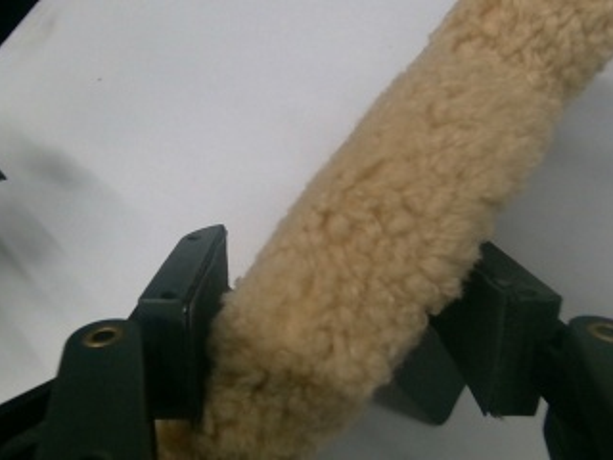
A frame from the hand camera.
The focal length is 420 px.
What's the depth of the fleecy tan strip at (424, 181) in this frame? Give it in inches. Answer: 3.9 in
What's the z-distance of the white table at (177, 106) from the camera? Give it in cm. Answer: 26.6 cm
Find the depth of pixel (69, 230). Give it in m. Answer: 0.262 m
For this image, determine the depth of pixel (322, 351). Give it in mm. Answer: 88 mm
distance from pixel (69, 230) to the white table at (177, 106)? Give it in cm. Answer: 10.6 cm
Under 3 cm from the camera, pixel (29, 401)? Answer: no
